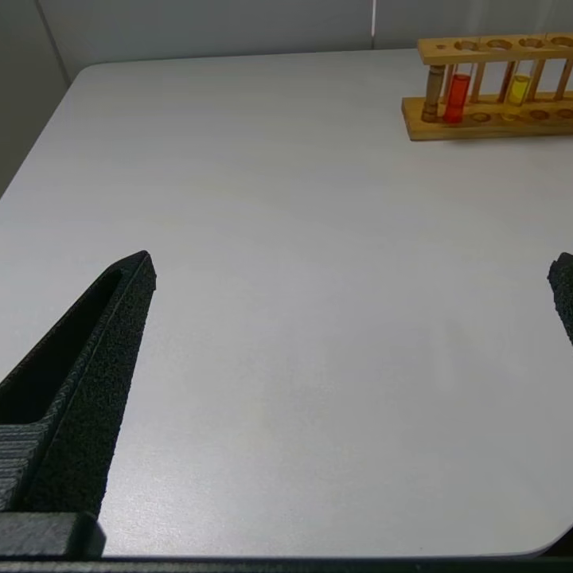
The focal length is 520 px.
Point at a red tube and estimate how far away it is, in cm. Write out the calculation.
Pixel: (459, 84)
Endpoints: (451, 122), (461, 74)
Apparent size = √((461 − 451)² + (122 − 74)²) = 49 px
Real size ≈ 4.4 cm
Distance = focal length × real size ÷ apparent size = 520 × 4.4 ÷ 49 = 46.7 cm
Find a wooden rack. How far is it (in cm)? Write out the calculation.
Pixel: (561, 112)
Endpoints: (530, 36), (534, 134)
Apparent size = √((534 − 530)² + (134 − 36)²) = 98 px
Real size ≈ 8.9 cm
Distance = focal length × real size ÷ apparent size = 520 × 8.9 ÷ 98 = 47.2 cm
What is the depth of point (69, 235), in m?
0.434
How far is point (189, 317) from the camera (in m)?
0.369
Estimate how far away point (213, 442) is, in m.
0.307
